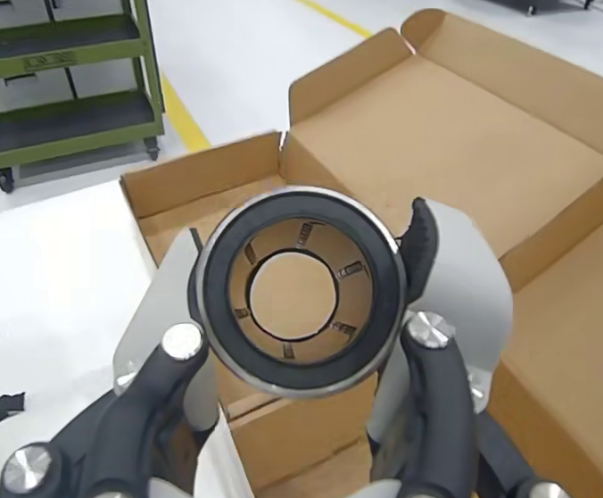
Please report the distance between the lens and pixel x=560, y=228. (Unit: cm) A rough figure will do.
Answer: 30 cm
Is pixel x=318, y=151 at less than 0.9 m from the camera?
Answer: yes
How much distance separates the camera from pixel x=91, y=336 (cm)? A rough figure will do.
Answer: 41 cm
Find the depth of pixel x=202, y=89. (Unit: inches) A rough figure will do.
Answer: 79 in
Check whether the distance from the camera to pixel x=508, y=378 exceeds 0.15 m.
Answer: yes
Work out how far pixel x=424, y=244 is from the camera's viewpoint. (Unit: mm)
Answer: 103 mm
